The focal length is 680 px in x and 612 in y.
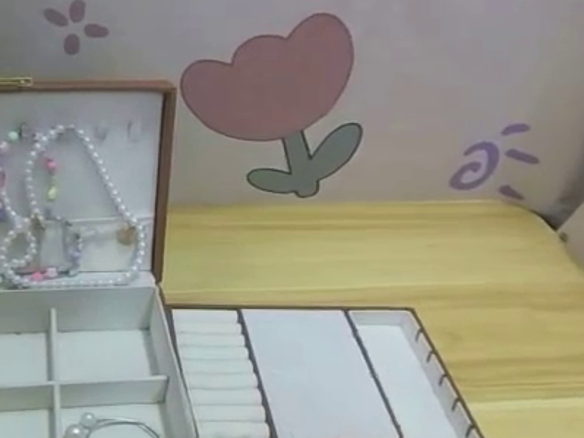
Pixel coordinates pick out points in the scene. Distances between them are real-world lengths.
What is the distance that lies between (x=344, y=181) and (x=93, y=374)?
36.7 centimetres

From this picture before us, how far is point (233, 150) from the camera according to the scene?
2.202 feet

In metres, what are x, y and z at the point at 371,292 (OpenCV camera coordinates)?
(0.067, 0.074, 0.652)

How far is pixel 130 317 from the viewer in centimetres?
54.0

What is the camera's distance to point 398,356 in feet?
1.93

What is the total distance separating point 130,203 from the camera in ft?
1.67

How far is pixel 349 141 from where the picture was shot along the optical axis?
2.332ft

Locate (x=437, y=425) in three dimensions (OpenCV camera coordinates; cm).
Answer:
(10.1, 16.7, 53.8)

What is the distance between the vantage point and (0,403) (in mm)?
440

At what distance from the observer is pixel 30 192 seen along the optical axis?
0.47m

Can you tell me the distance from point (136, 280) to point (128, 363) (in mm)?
74

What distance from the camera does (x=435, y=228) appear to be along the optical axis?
776mm

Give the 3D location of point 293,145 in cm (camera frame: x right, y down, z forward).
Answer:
(-0.1, -7.8, 69.0)

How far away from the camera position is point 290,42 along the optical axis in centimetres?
59.7
